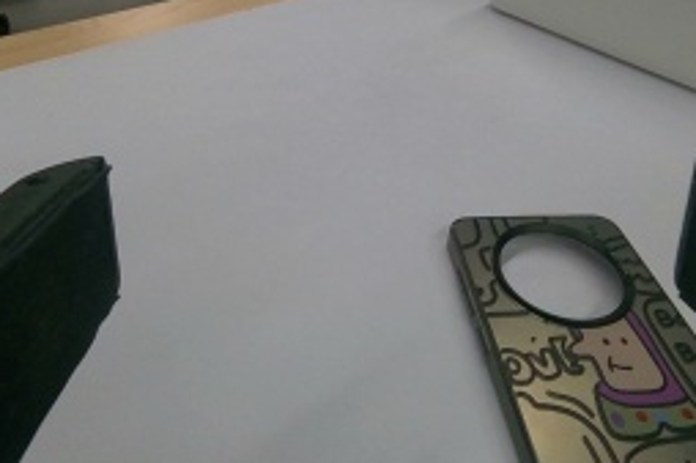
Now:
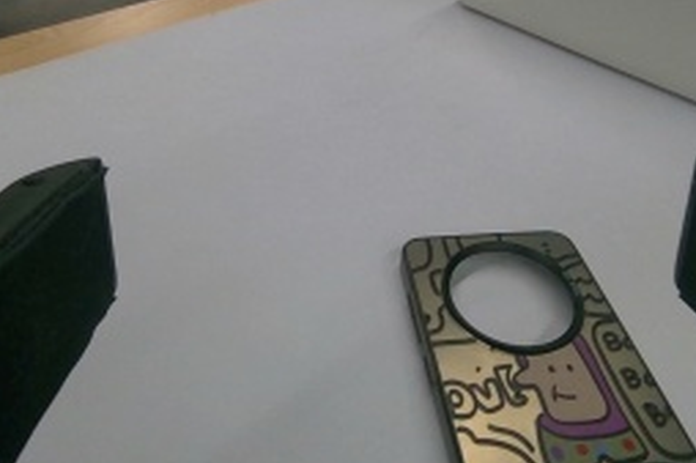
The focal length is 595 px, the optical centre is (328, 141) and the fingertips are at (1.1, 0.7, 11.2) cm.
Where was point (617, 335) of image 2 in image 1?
[669, 313]
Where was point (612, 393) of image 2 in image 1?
[667, 365]
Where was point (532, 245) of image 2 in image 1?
[579, 227]
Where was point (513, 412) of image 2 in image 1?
[571, 380]
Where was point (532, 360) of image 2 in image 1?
[586, 333]
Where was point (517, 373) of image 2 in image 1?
[572, 344]
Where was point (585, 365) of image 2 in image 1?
[639, 339]
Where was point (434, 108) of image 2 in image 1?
[470, 101]
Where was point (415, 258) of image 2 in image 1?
[463, 236]
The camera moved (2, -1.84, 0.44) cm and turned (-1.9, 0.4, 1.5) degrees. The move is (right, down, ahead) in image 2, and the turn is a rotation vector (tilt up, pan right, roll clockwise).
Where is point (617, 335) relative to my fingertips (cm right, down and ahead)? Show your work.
In image 1: (669, 313)
Lens distortion: small
Corrected for the turn = (669, 313) rotated by (1.9, -0.4, -1.5) degrees = (665, 282)
Shift in y = 282 - 335 = -53 px
Pixels from centre = 282 - 141 = 141 px
Depth = (focal length * move down - pixels from centre * move ahead) / shift = (595 * (-1.84) - 141 * 0.44) / (-53) = (-1094.8 - 62.04) / (-53) = -1156.84 / (-53) = 21.8 cm
Right of the camera = (x - centre x) * depth / focal length = (617 - 328) * 21.8 / 595 = 10.6 cm
Down from the camera = (y - centre y) * depth / focal length = (335 - 141) * 21.8 / 595 = 7.1 cm
From the fingertips = (right, down, depth) - fingertips = (10.6, 7.1, 21.8) - (1.1, 0.7, 11.2) = (9.5, 6.4, 10.6) cm
Between the fingers? no
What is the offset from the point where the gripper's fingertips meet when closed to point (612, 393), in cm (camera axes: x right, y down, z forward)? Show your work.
In image 1: (667, 365)
Lens distortion: small
Corrected for the turn = (667, 365) rotated by (1.9, -0.4, -1.5) degrees = (663, 333)
Shift in y = 333 - 393 = -60 px
Pixels from centre = 333 - 141 = 192 px
Depth = (focal length * move down - pixels from centre * move ahead) / shift = (595 * (-1.84) - 192 * 0.44) / (-60) = (-1094.8 - 84.48) / (-60) = -1179.28 / (-60) = 19.7 cm
Right of the camera = (x - centre x) * depth / focal length = (612 - 328) * 19.7 / 595 = 9.4 cm
Down from the camera = (y - centre y) * depth / focal length = (393 - 141) * 19.7 / 595 = 8.3 cm
From the fingertips = (right, down, depth) - fingertips = (9.4, 8.3, 19.7) - (1.1, 0.7, 11.2) = (8.3, 7.6, 8.5) cm
Between the fingers? no
